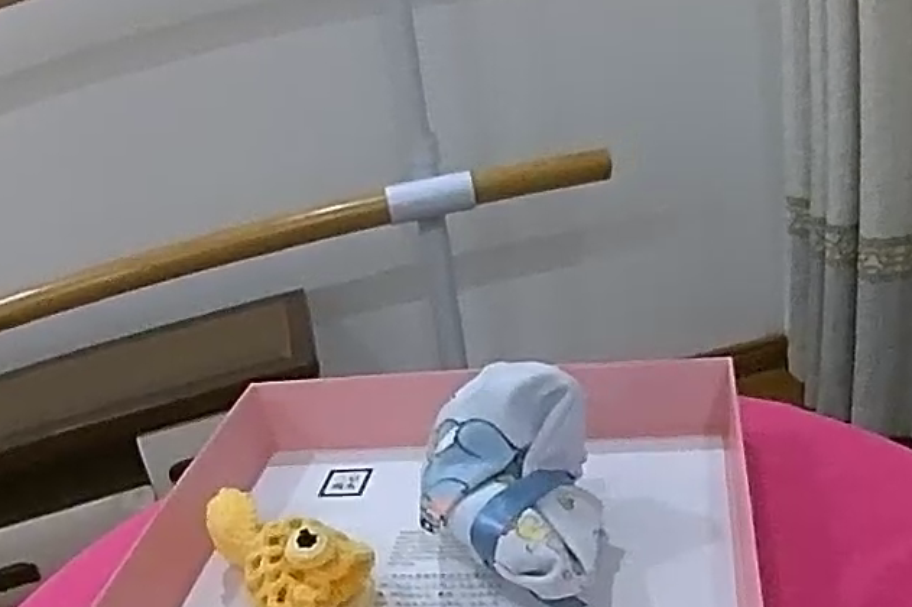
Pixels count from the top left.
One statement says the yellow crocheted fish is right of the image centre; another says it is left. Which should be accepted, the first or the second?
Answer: the second
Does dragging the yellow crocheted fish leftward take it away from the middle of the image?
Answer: yes
